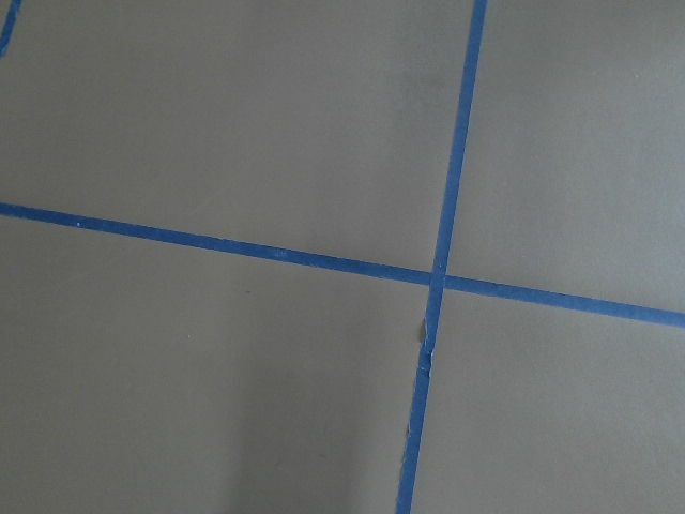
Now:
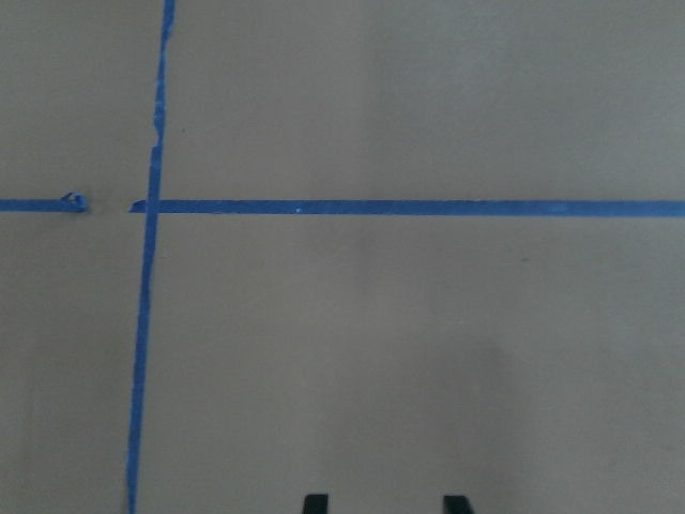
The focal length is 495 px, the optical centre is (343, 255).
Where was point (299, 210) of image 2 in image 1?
[79, 224]
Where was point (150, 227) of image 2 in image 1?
out of view
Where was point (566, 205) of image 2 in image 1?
[286, 252]
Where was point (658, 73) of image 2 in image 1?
[371, 162]
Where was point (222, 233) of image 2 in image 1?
[11, 234]
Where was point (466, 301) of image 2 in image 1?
[197, 319]
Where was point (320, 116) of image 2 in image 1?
[112, 148]
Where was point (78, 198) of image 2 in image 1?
out of view
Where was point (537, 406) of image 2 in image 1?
[235, 410]
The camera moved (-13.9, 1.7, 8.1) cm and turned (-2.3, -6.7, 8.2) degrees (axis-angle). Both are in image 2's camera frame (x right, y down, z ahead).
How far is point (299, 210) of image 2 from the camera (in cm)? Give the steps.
Match in image 1: (79, 224)
Lens distortion: small
With the camera's turn undone = (79, 224) rotated by (2.3, 6.7, -8.2) degrees = (146, 238)
Parallax in x = 146 − 299 = -153 px
Pixels from centre = 146 − 343 = -197 px
Depth = (focal length × move right − pixels from centre × move ahead) / parallax = (495 × (-13.9) − (-197) × 8.1) / (-153) = (-6880.5 − (-1595.7)) / (-153) = -5284.8 / (-153) = 34.5 cm
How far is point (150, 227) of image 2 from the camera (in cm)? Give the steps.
Match in image 1: out of view, so can't triangulate
Depth ≈ 36.8 cm
